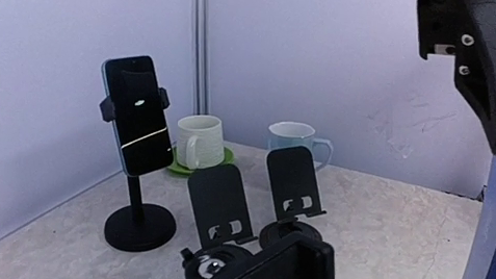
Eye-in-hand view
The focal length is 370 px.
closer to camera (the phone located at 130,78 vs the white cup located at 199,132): the phone
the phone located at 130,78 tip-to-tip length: 144 millimetres
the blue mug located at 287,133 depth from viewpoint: 653 millimetres
